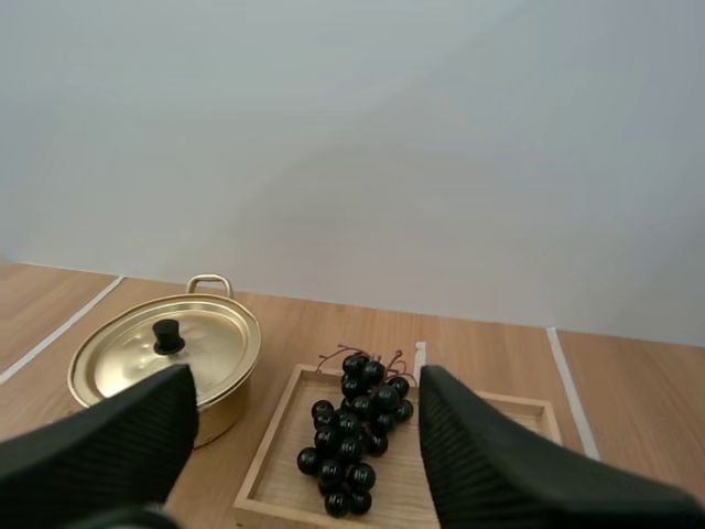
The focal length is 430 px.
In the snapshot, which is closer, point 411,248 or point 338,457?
point 338,457

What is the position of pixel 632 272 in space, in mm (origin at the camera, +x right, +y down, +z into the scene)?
(320, 5, 487)

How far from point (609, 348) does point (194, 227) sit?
54.7 centimetres

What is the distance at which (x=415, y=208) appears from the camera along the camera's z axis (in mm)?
496

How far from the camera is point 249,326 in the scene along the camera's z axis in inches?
16.83

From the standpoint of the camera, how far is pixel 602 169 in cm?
43.5

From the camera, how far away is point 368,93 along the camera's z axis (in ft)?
1.44

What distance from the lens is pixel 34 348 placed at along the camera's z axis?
49.9cm

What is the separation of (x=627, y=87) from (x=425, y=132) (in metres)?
0.19

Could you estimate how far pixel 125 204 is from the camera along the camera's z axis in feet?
1.86

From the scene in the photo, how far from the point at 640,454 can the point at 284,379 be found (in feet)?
1.16

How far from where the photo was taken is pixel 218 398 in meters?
0.35

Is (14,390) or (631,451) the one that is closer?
(631,451)

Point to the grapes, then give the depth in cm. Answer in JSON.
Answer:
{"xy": [358, 442], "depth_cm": 33.4}

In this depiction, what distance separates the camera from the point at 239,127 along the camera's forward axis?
0.48m

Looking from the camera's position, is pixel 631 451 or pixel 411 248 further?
pixel 411 248

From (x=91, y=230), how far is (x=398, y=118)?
461mm

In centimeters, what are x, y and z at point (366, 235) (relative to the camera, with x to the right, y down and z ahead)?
(1.4, -4.1, 52.5)

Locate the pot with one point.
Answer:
(166, 357)

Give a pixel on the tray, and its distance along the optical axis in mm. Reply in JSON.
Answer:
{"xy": [266, 485], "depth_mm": 352}
